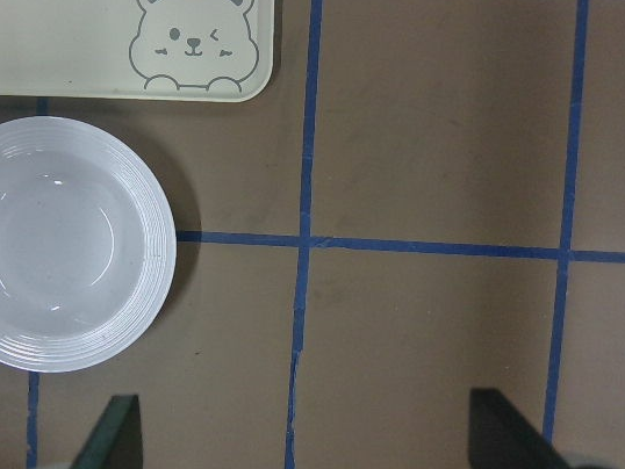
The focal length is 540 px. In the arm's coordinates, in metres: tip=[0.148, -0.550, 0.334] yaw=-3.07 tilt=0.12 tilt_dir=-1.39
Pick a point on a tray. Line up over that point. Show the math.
Tray: pixel (136, 14)
Spot straight below the gripper: (281, 273)
Error right in the image ≈ -0.125 m
Error up in the image ≈ 0.237 m
Image right, in the arm's axes = (cos(yaw), sin(yaw)) = (cos(-3.07), sin(-3.07)) = (-0.997, -0.072)
Image up, in the arm's axes = (-sin(yaw), cos(yaw)) = (0.072, -0.997)
Move = error right × image right + error up × image up = -0.125 × (-0.997, -0.072) + 0.237 × (0.072, -0.997) = (0.142, -0.227) m
Target = tip + move = (0.148, -0.550) + (0.142, -0.227) = (0.290, -0.777) m
Distance to move = √(0.142² + (-0.227)²) = 0.268 m
Lined up before the move (within 0.02 m)? 0.268 ≥ 0.02, so no
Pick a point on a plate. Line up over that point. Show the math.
Plate: pixel (48, 237)
Spot straight below the gripper: (281, 273)
Error right in the image ≈ -0.212 m
Error up in the image ≈ 0.037 m
Image right, in the arm's axes = (cos(yaw), sin(yaw)) = (cos(-3.07), sin(-3.07)) = (-0.997, -0.072)
Image up, in the arm's axes = (-sin(yaw), cos(yaw)) = (0.072, -0.997)
Move = error right × image right + error up × image up = -0.212 × (-0.997, -0.072) + 0.037 × (0.072, -0.997) = (0.214, -0.022) m
Target = tip + move = (0.148, -0.550) + (0.214, -0.022) = (0.362, -0.572) m
Distance to move = √(0.214² + (-0.022)²) = 0.215 m
Lined up before the move (within 0.02 m)? 0.215 ≥ 0.02, so no
